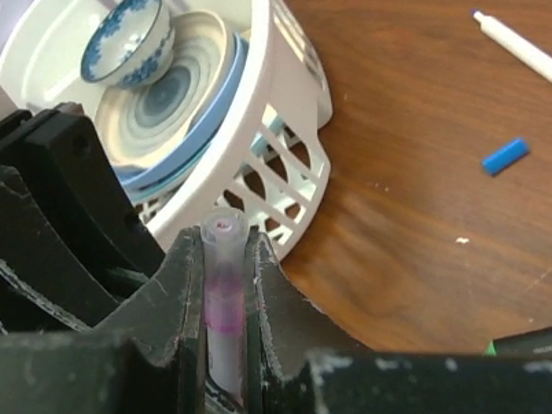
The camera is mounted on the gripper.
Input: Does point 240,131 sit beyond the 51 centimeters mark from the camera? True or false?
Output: false
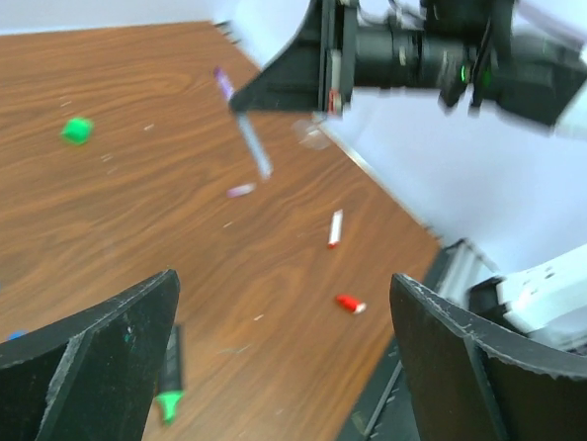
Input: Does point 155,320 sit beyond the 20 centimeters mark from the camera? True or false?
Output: false
